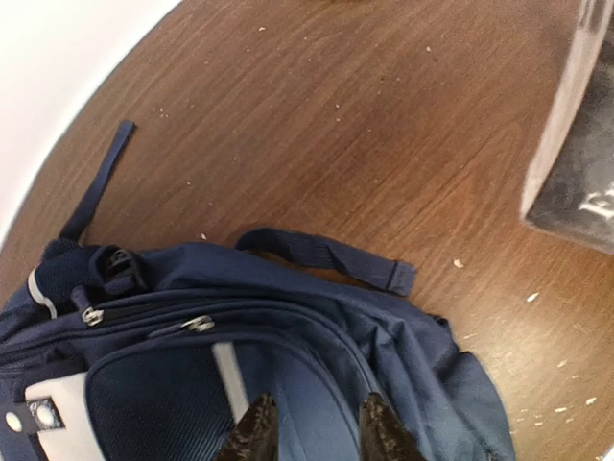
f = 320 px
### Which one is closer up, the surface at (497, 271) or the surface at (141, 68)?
The surface at (497, 271).

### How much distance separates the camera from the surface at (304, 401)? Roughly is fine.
7 inches.

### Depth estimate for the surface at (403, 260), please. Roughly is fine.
9 inches.

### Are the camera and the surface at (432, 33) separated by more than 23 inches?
No.

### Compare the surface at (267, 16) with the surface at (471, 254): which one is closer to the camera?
The surface at (471, 254).

